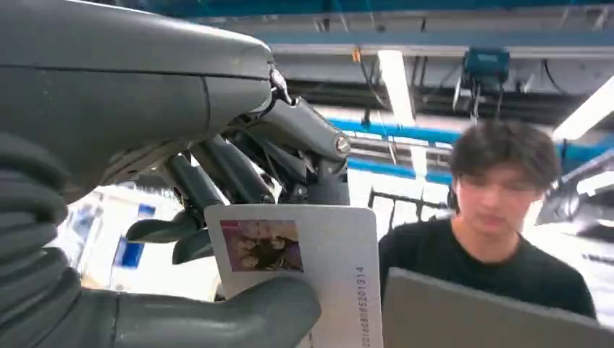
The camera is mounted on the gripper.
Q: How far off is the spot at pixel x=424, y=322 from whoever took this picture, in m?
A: 0.32
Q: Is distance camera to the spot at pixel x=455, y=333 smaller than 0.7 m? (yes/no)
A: Yes
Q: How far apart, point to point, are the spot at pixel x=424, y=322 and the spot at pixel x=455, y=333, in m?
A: 0.03
